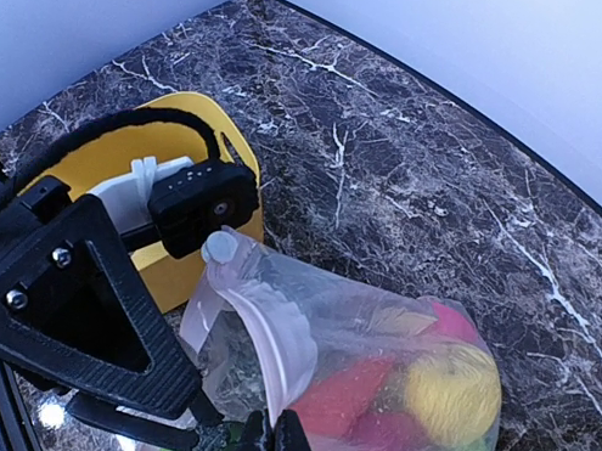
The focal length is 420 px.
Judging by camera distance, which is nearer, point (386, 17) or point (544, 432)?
point (544, 432)

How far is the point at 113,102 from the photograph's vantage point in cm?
64.9

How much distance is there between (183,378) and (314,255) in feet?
1.139

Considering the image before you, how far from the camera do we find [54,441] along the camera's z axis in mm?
355

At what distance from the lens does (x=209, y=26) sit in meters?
0.754

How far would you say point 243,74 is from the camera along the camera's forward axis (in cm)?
64.9

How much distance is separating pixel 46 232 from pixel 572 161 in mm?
590

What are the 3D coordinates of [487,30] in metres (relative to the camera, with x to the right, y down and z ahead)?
(0.255, -0.259, 0.484)

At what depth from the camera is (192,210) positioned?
7.56 inches

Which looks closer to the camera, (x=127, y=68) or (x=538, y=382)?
(x=538, y=382)

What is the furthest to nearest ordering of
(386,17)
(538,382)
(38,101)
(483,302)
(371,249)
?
(38,101), (386,17), (371,249), (483,302), (538,382)

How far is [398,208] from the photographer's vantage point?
485mm

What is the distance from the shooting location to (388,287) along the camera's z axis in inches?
17.03

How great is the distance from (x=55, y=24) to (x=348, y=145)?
0.610 m

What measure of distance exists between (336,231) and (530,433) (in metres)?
0.307

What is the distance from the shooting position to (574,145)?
0.469 m

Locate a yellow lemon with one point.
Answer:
[454, 392]

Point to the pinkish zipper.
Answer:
(276, 349)

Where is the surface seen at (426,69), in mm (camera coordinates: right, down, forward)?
(205, -249, 623)
